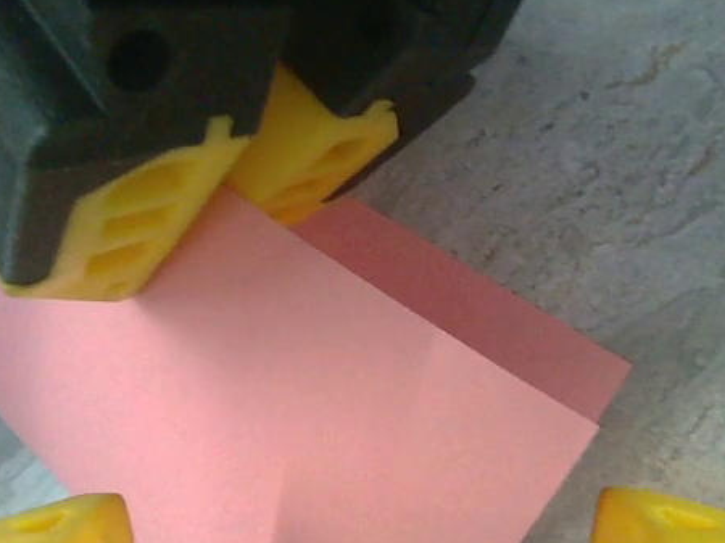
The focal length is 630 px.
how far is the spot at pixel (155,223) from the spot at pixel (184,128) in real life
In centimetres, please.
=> 2.2 cm.
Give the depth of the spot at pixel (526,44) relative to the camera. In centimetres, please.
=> 13.7 cm.
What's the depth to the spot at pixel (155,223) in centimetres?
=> 8.3 cm.
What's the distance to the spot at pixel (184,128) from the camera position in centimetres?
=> 6.4 cm.
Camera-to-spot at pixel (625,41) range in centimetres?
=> 13.0 cm.
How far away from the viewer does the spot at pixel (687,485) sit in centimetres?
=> 11.2 cm.
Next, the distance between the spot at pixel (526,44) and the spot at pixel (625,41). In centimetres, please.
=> 2.0 cm.
